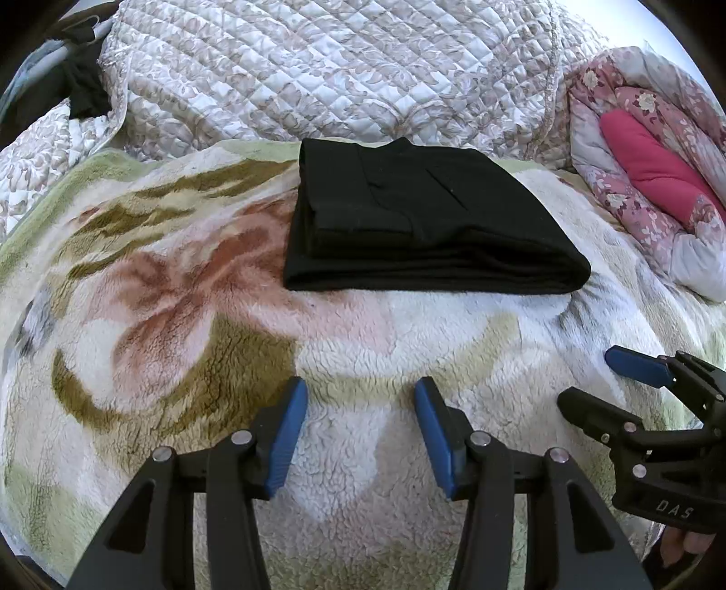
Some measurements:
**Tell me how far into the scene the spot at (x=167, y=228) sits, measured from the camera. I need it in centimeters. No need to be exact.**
19 cm.

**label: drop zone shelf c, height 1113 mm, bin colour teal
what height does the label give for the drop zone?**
the label gives a height of 1113 mm.

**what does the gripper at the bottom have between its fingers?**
nothing, it's open and empty

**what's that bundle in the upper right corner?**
it's bunched-up floral bedding in pink and white, with a bright pink part in the middle.

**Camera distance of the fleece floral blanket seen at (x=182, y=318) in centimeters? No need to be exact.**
14 cm.

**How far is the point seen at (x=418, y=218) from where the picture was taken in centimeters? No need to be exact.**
14 cm.

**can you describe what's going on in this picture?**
a folded black piece of clothing is lying on a fuzzy floral blanket, with a quilted pale cover behind it and some pink floral bedding off to the right. black gripper fingers with blue pads reach in from the bottom, and another black gripper with blue on it shows at the right edge.

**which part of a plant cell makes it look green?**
the chloroplasts

